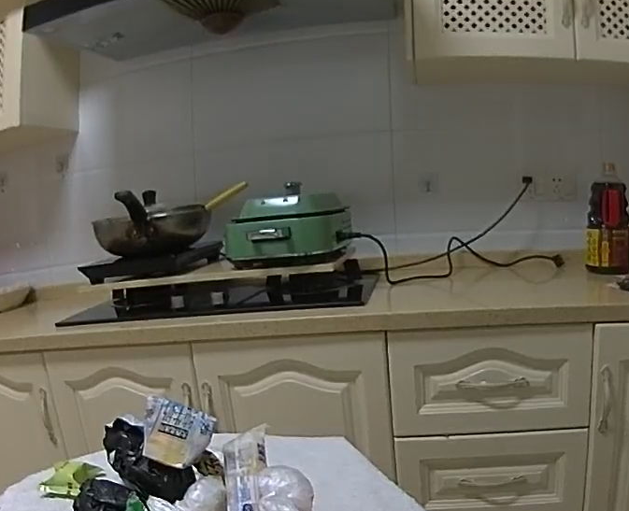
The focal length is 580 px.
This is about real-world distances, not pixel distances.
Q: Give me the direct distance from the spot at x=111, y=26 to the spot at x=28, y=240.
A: 0.799 metres
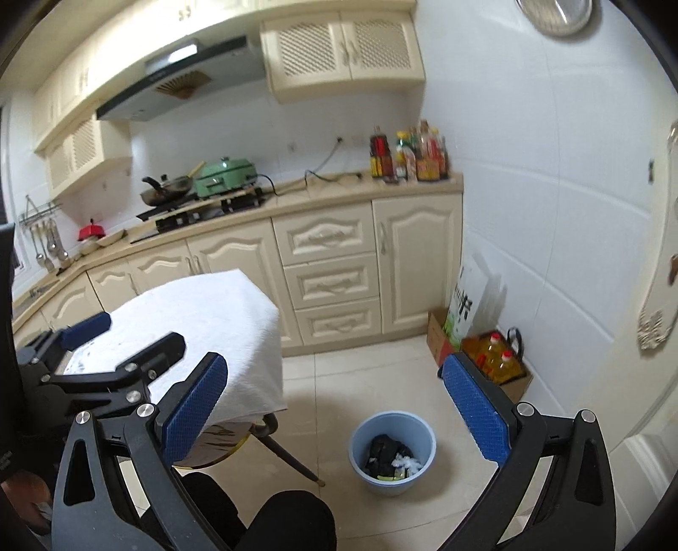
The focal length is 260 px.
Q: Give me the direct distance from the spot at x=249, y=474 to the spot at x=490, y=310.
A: 1.070 metres
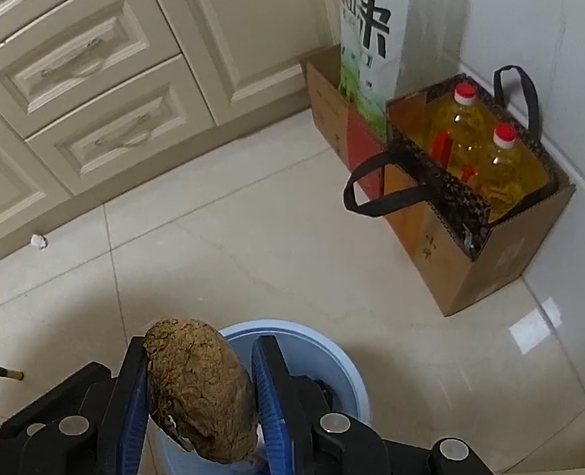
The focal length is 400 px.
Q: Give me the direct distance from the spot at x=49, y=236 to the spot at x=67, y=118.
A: 0.374 metres
